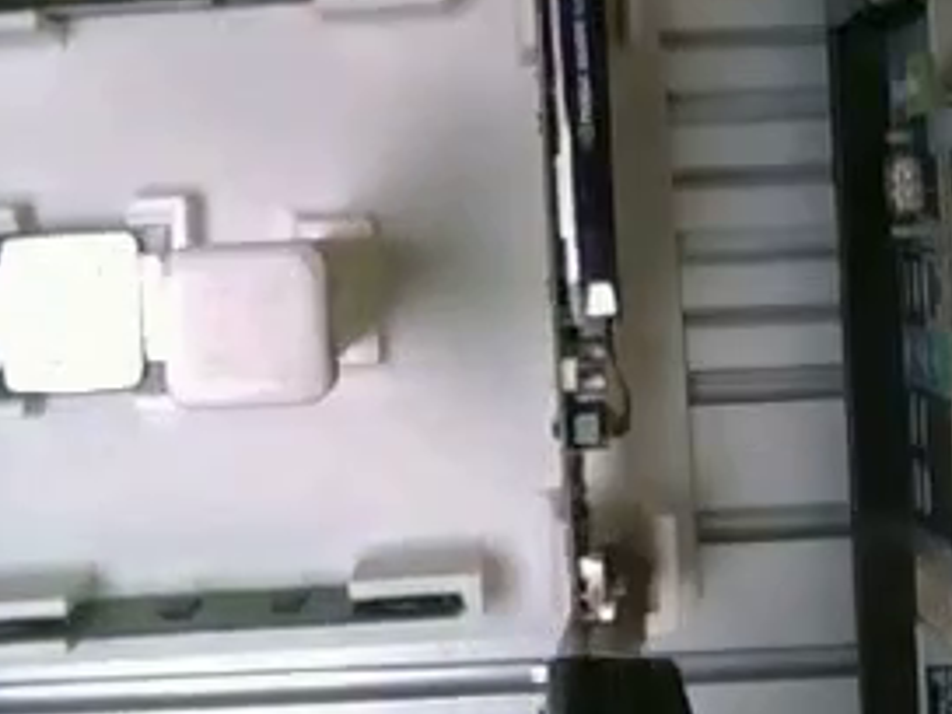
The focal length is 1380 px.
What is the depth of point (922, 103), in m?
0.345
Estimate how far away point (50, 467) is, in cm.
38.4
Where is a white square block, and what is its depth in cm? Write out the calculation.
Location: (246, 341)
Edges: (165, 329), (326, 322)
Size in pixels = √((326 − 165)² + (329 − 322)²) = 161 px
Physical size ≈ 2.8 cm
Distance from the camera = focal length × physical size / size in pixels = 1380 × 2.8 / 161 = 24.0 cm
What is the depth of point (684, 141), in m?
0.394
